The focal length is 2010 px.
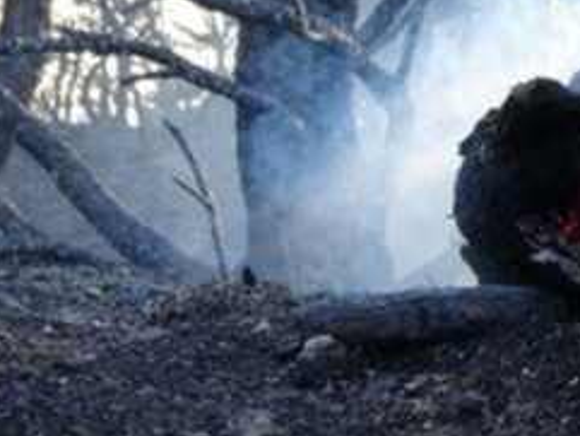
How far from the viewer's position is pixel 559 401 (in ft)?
11.3

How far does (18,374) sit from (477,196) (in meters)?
0.97

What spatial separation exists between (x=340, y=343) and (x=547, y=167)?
528mm

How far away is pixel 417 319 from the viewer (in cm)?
385

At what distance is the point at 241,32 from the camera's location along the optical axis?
684cm

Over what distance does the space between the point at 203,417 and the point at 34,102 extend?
7.97 metres

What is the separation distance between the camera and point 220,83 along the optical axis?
19.1 ft

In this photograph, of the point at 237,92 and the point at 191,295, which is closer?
the point at 191,295

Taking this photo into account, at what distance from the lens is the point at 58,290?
5.60 m

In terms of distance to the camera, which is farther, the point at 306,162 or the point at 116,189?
the point at 116,189

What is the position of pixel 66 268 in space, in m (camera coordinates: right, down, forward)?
(-0.70, 0.16, 6.40)

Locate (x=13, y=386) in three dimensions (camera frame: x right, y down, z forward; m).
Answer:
(-0.52, 0.32, 3.87)

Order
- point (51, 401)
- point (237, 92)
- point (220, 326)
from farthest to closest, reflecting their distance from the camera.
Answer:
point (237, 92) > point (220, 326) > point (51, 401)

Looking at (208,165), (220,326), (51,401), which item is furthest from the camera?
(208,165)

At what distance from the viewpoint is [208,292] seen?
4716 mm

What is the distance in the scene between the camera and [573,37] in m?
6.92

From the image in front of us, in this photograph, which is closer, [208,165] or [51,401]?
[51,401]

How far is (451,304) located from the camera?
152 inches

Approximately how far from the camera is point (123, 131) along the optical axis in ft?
65.0

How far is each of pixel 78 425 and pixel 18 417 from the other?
0.40 ft

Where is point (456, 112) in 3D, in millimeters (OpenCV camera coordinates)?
(555, -354, 6690)

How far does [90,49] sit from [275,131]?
1189mm

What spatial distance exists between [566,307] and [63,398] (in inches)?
38.5
